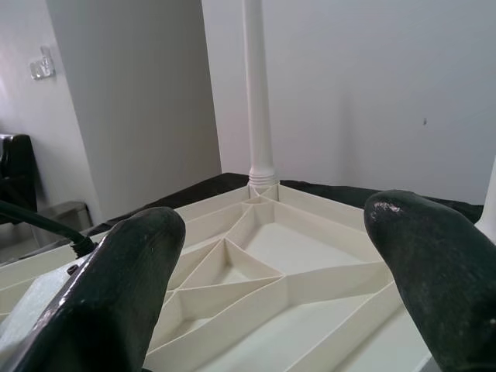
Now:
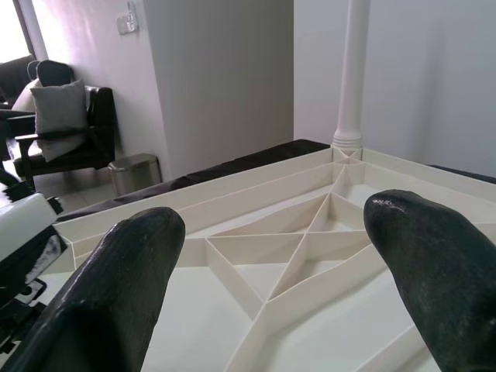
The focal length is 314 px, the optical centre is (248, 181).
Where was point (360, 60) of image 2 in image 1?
[265, 101]
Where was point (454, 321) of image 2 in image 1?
on the gripper
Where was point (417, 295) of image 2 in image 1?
on the gripper
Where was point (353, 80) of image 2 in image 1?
[260, 119]
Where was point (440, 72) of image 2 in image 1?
[340, 108]
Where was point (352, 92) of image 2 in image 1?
[261, 131]
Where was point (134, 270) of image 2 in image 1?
on the gripper
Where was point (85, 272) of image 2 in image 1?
on the gripper
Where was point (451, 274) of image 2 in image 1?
on the gripper
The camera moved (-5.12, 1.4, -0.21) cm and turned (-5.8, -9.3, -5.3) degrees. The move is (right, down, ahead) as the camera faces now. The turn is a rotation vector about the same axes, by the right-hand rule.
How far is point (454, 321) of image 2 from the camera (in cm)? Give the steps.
In image 1: it moves with the camera, so can't triangulate
Depth ≈ 6.2 cm
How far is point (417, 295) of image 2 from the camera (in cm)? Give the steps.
In image 1: it moves with the camera, so can't triangulate
Depth ≈ 7.4 cm
